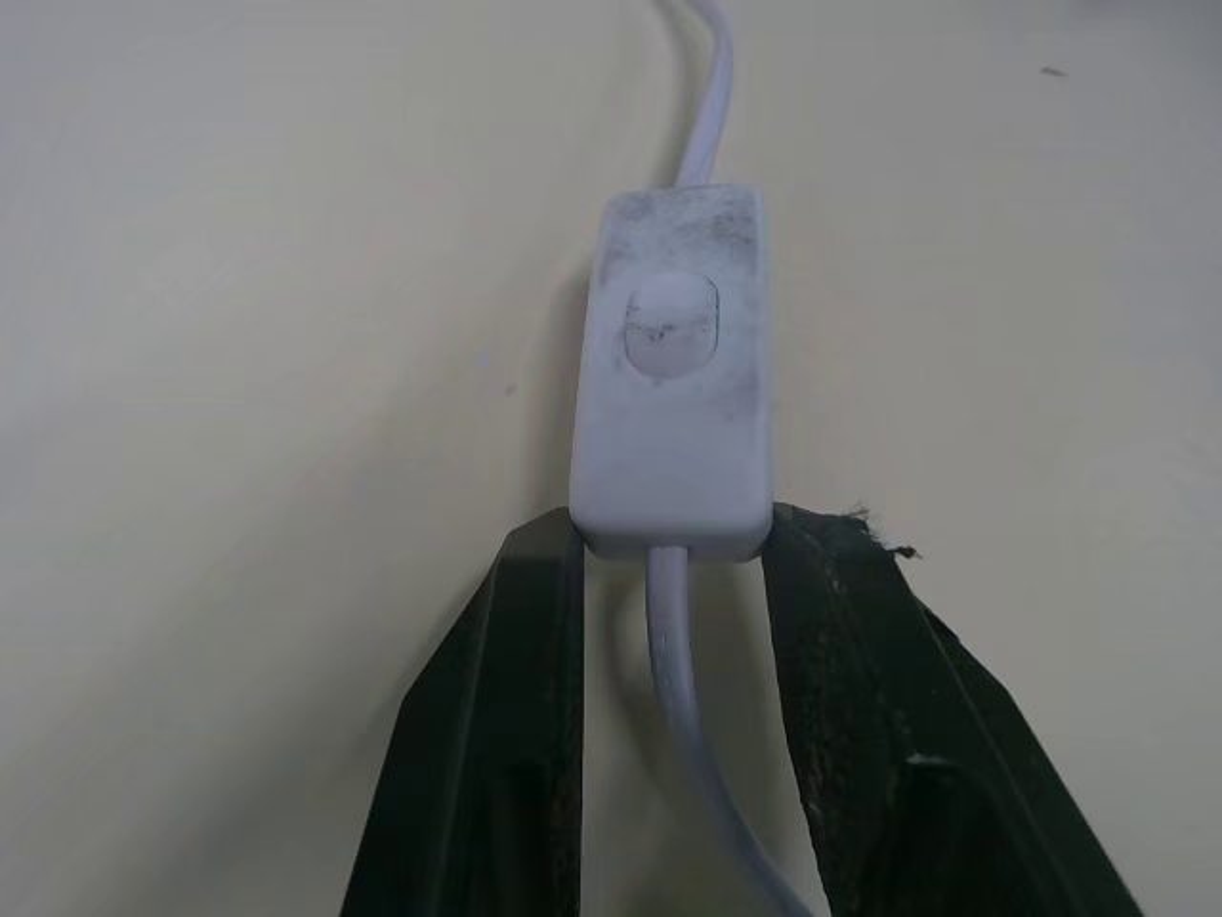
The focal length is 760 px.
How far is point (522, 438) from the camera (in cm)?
12.1
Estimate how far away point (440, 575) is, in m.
0.108
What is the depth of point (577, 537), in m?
0.088
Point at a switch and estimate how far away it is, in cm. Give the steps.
Position in the image: (673, 371)
Opposite edges: (623, 325), (718, 325)
Span in pixels = 718 - 623 = 95 px
Physical span ≈ 1.2 cm
Depth = focal length · physical span / span in pixels = 760 · 1.2 / 95 = 9.6 cm
